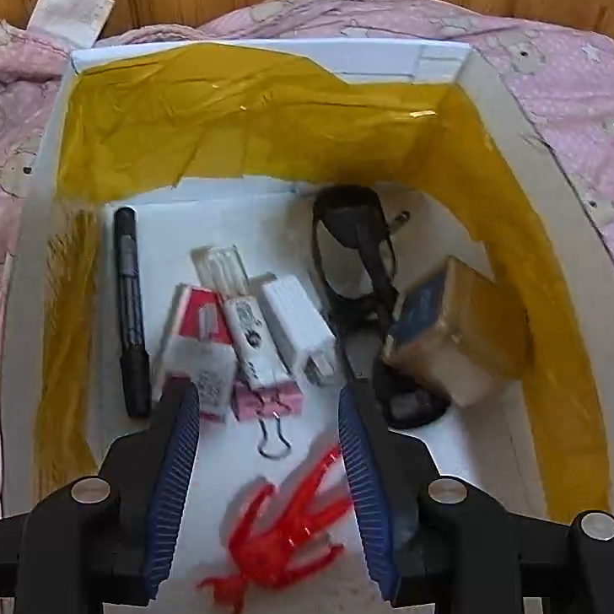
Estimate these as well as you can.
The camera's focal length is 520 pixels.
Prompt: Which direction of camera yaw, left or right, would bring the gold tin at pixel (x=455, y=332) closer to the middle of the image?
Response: Right.

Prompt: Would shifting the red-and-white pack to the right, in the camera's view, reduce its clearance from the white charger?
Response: Yes.

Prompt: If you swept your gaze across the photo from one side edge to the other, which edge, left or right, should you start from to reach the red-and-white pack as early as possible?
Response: Left.

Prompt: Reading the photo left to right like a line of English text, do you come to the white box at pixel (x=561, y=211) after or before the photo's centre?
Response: After.

